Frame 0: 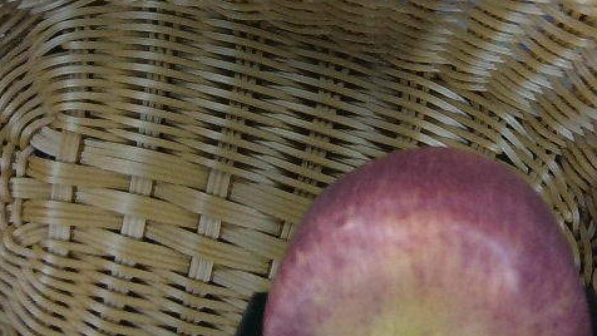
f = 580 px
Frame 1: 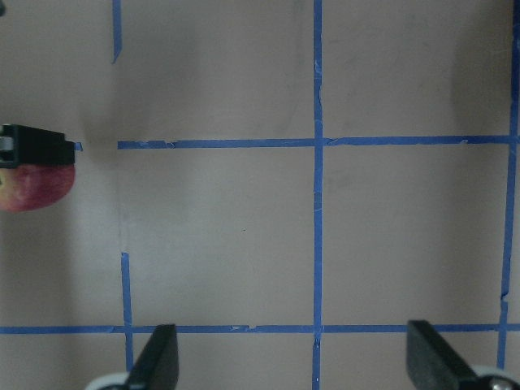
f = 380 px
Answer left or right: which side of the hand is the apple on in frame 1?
Left.

